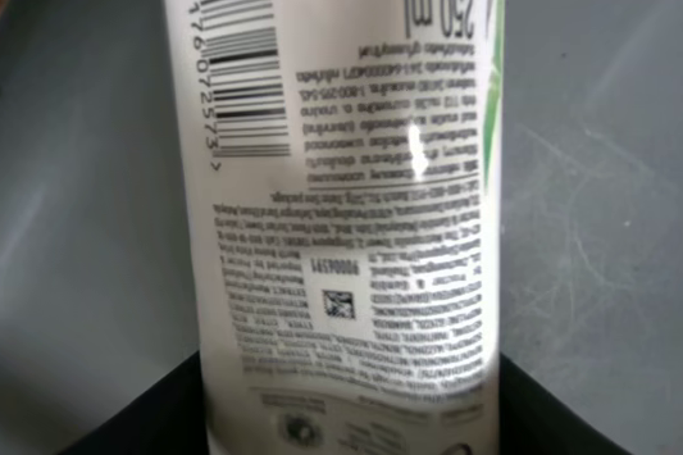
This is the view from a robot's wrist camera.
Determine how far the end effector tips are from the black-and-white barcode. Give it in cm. 7cm.
